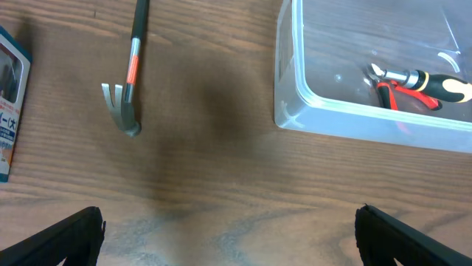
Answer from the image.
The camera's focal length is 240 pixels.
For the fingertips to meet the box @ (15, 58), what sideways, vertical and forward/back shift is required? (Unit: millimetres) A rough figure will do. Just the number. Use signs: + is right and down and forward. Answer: -214, -36, 166
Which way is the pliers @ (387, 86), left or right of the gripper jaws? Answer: right
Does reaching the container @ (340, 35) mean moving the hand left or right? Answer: right
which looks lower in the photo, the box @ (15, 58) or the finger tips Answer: the finger tips
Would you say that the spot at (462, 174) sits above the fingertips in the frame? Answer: yes
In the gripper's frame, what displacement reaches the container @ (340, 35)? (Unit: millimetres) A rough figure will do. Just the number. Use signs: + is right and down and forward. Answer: 144, -48, 290
